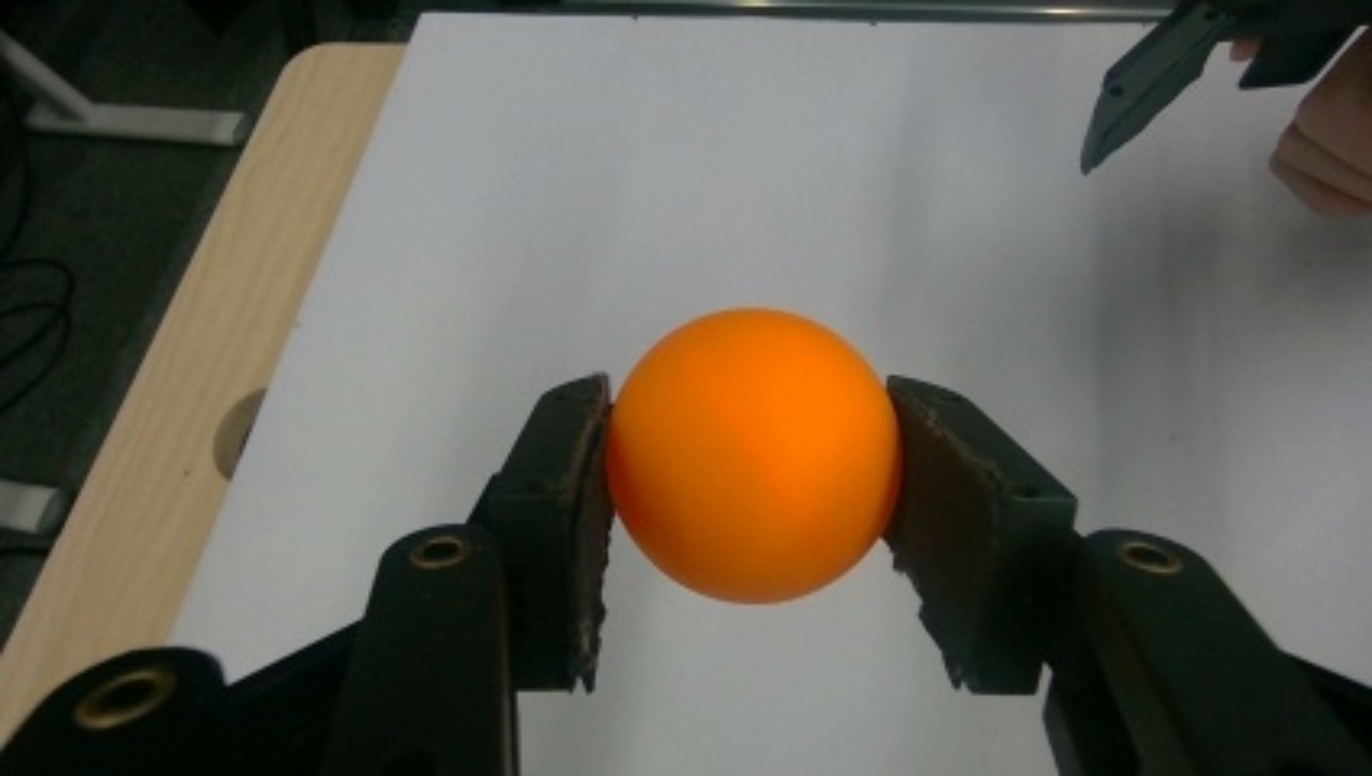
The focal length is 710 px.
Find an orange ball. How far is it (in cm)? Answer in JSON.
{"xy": [755, 434], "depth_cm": 7.5}
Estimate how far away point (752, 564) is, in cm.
7.8
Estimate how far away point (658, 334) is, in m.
0.31
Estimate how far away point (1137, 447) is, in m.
0.27
